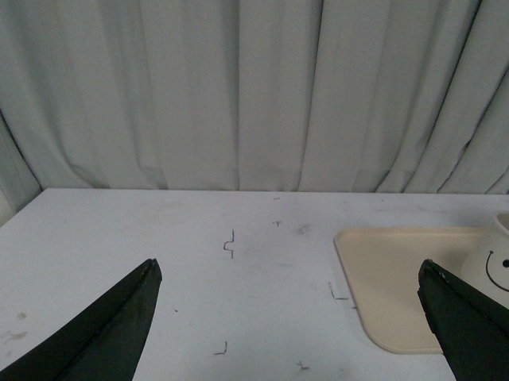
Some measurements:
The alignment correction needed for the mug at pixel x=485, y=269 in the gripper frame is 260 millimeters right and 188 millimeters down.
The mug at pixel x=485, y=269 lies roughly 376 millimeters from the fingertips.
